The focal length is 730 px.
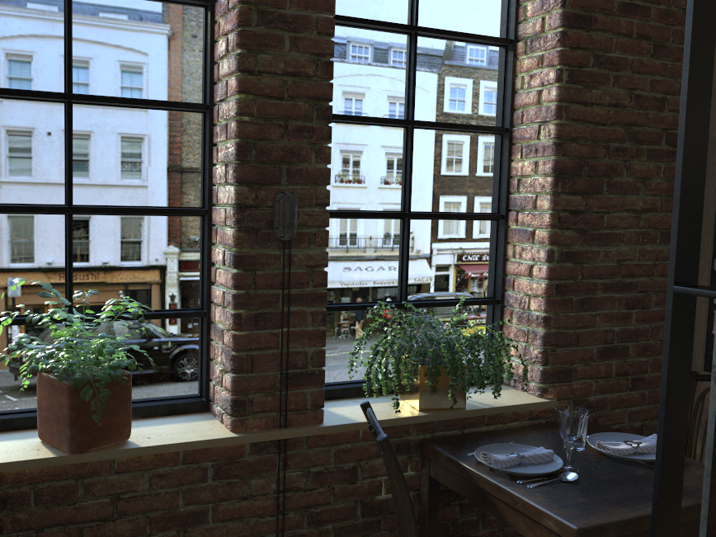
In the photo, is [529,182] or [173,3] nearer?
[173,3]

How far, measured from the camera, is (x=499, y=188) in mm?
2960

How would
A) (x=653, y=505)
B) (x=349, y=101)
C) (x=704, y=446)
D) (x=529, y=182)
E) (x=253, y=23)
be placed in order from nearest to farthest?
(x=653, y=505) < (x=253, y=23) < (x=349, y=101) < (x=529, y=182) < (x=704, y=446)

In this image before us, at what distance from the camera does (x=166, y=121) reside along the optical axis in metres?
2.33

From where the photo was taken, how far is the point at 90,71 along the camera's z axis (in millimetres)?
2206

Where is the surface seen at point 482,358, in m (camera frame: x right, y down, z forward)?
(0.47, 0.34, 2.75)

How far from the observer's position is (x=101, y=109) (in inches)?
87.8

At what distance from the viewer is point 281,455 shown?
232 centimetres

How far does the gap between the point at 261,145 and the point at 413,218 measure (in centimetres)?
78

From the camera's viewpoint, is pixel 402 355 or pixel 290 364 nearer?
pixel 290 364

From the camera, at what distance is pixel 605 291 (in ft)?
9.44

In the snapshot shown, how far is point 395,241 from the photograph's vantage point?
9.07ft

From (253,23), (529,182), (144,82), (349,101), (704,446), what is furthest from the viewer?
(704,446)

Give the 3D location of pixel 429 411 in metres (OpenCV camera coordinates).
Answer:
(0.25, 0.50, 2.56)

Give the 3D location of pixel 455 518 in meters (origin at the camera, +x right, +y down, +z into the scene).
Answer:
(0.35, 0.90, 2.65)

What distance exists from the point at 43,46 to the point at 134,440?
1217 mm

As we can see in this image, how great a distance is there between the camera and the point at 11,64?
82.7 inches

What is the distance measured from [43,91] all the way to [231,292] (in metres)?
0.82

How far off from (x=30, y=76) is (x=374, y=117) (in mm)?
1161

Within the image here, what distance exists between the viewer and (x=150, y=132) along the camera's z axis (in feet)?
7.57

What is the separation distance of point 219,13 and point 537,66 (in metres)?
1.22

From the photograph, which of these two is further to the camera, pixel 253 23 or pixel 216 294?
pixel 216 294

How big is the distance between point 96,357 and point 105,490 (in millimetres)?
384
